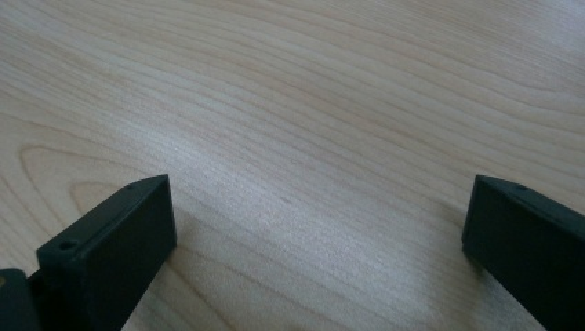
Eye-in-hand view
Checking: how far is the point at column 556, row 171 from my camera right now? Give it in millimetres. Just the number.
107
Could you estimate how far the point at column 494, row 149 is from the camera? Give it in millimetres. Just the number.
111
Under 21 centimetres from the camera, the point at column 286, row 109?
Yep
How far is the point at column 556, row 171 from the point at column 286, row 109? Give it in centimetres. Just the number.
10.1
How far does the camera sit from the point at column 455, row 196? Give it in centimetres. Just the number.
10.3
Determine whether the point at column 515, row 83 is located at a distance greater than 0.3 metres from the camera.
Nope
